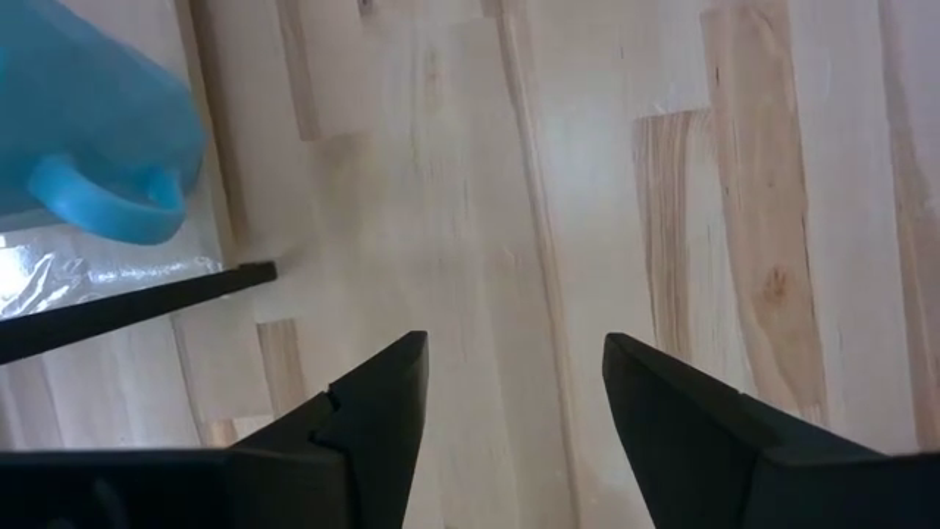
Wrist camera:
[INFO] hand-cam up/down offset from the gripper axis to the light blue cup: Up: 43 mm
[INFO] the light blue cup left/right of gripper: Left
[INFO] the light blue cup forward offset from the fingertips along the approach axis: 64 mm
